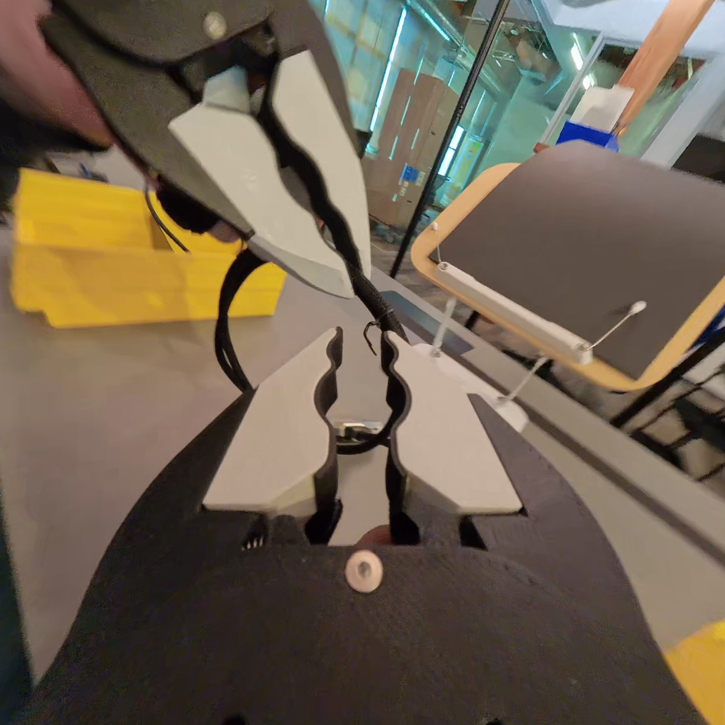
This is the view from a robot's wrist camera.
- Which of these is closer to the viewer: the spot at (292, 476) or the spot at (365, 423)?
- The spot at (292, 476)
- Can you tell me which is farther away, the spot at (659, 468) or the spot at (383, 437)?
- The spot at (659, 468)
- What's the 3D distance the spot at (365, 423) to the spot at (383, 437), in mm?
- 175 millimeters
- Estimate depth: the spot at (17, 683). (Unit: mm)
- 160 millimeters
